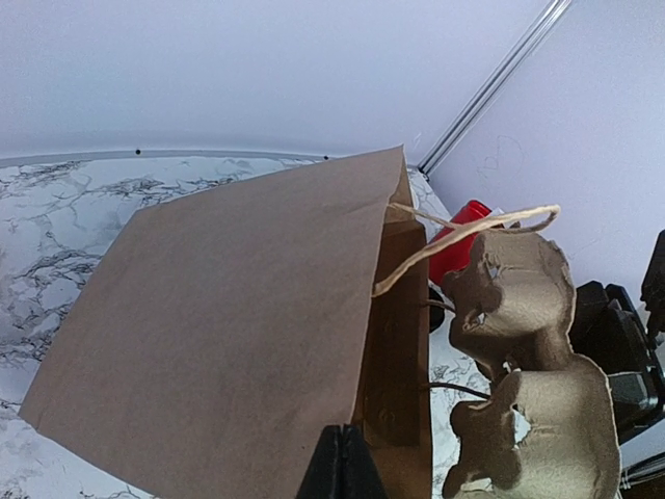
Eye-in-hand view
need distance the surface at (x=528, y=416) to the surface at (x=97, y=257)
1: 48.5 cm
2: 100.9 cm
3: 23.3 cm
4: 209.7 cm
1: 48.5 cm
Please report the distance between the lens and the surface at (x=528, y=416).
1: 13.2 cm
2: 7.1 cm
1: 13.2 cm
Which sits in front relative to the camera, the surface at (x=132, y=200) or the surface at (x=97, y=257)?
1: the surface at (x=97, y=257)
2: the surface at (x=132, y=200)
1: the surface at (x=97, y=257)
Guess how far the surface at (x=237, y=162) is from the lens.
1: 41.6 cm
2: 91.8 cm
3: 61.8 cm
3: 61.8 cm
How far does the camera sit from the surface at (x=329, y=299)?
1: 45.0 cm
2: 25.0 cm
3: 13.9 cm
3: 13.9 cm
